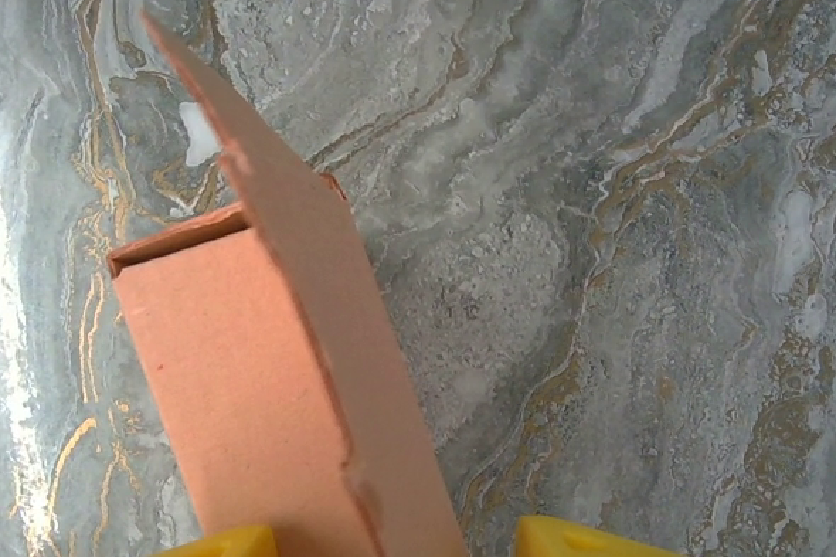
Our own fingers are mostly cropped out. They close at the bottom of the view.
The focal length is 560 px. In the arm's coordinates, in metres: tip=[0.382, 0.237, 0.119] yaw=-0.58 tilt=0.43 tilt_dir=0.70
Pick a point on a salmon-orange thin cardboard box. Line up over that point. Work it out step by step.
Salmon-orange thin cardboard box: pixel (258, 318)
Where the gripper would land: (393, 546)
Offset right in the picture: about -0.021 m
Offset up in the picture: about 0.039 m
Picture right, in the arm's axes = (cos(yaw), sin(yaw)) = (cos(-0.58), sin(-0.58)) = (0.836, -0.548)
Picture up, in the arm's axes = (-sin(yaw), cos(yaw)) = (0.548, 0.836)
Move = offset right * picture right + offset up * picture up = -0.021 * (0.836, -0.548) + 0.039 * (0.548, 0.836) = (0.004, 0.044) m
Goal = tip + move = (0.382, 0.237) + (0.004, 0.044) = (0.386, 0.281) m
Length of the move = sqrt(0.004^2 + 0.044^2) = 0.044 m
Lined up before the move (within 0.02 m)? 0.044 >= 0.02, so no
